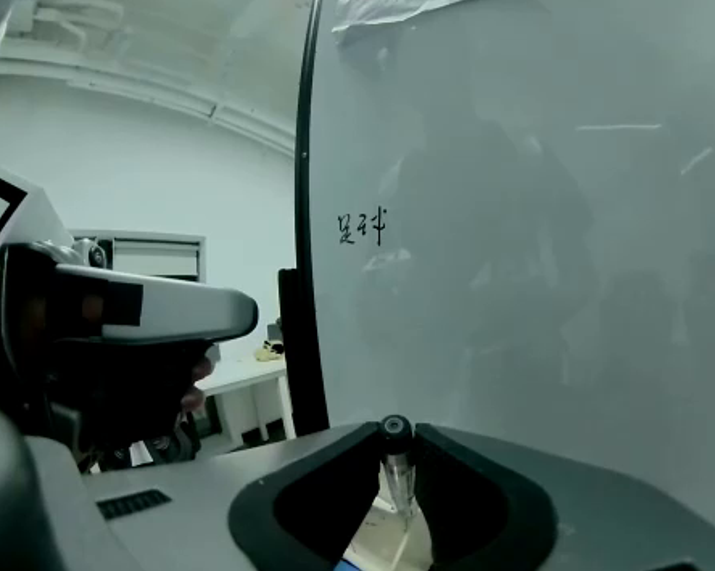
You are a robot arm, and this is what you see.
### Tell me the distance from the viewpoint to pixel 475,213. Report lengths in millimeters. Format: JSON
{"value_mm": 141}

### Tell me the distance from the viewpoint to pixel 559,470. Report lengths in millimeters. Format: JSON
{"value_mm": 43}

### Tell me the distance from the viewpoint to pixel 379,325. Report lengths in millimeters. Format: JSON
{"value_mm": 185}

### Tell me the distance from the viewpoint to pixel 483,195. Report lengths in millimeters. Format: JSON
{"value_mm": 138}

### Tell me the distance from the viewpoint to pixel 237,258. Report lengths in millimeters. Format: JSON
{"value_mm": 2150}

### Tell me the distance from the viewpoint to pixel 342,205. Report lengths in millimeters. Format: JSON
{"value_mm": 207}

